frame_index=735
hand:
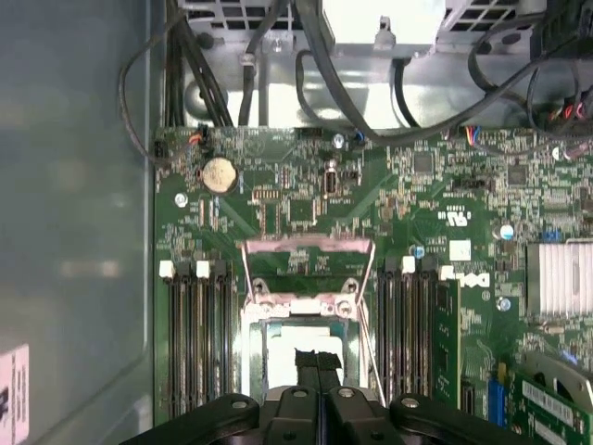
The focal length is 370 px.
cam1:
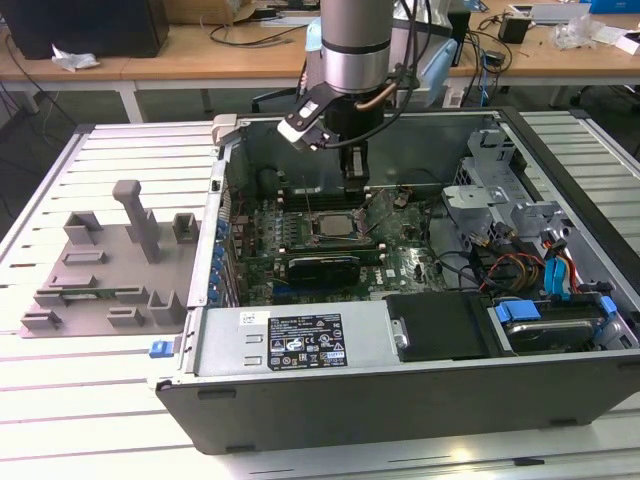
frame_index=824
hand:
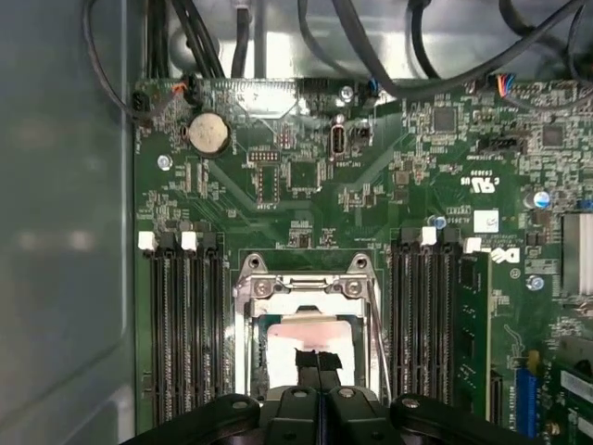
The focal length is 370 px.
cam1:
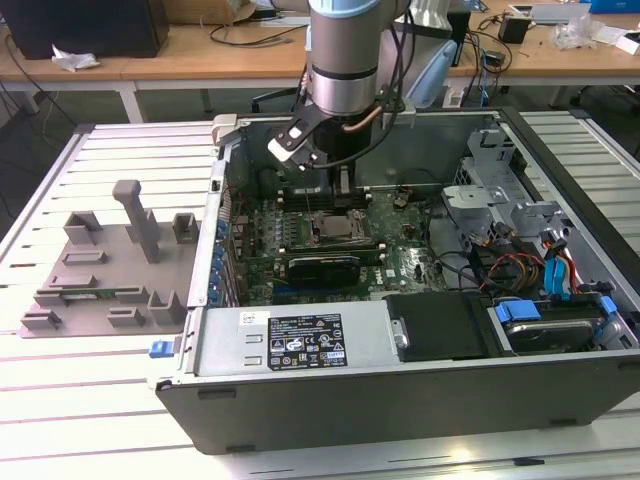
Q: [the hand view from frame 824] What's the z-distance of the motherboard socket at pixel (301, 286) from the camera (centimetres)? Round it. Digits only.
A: 19
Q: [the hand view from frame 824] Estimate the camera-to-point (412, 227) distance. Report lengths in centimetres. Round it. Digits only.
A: 19
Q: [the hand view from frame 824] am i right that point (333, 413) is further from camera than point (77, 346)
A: nope
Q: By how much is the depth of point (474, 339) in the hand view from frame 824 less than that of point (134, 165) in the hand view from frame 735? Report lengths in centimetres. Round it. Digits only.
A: 3
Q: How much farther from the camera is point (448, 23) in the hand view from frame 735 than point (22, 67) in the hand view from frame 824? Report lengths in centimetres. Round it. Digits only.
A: 10
